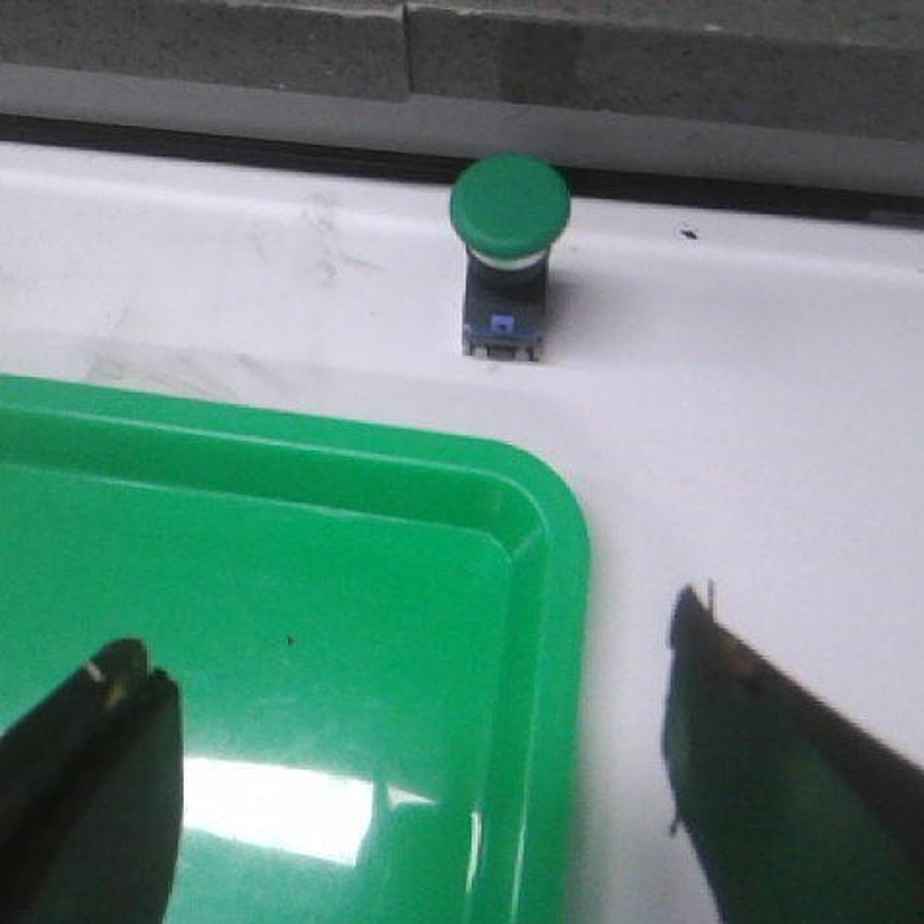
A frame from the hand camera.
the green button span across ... 37 millimeters
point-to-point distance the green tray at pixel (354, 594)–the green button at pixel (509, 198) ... 141 millimeters
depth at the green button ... 301 millimeters
